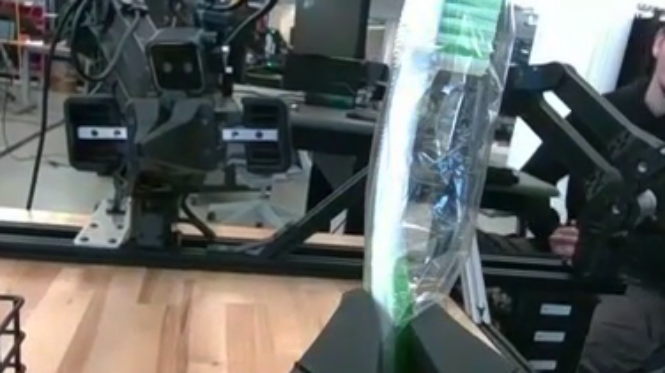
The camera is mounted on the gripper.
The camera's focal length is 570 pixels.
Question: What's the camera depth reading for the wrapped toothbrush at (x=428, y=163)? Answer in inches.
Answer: 3.7 inches

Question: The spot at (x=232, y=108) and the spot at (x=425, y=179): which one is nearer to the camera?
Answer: the spot at (x=425, y=179)

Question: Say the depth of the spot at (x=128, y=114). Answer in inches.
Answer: 19.2 inches

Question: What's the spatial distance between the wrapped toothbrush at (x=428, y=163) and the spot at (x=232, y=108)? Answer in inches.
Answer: 16.0 inches

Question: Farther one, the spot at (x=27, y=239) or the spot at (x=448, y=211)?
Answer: the spot at (x=27, y=239)

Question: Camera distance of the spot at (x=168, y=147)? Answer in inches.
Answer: 18.5 inches

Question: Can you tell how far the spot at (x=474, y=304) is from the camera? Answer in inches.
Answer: 25.9 inches

